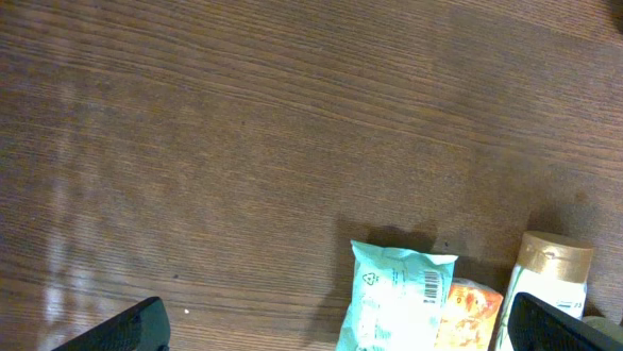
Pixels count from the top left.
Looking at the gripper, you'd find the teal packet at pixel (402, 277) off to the right in this shot.
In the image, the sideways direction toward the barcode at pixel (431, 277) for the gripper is right.
